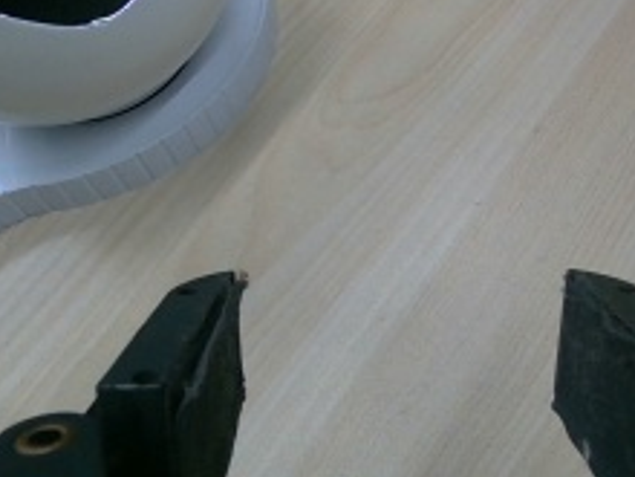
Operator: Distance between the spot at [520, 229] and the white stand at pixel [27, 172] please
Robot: 17.6 centimetres
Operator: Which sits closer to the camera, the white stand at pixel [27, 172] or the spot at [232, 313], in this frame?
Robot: the spot at [232, 313]
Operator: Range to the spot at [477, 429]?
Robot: 17.0 centimetres
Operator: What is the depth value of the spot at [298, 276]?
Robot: 20.7 centimetres
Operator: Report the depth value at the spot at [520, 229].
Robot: 20.1 centimetres
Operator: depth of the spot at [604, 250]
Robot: 19.1 centimetres
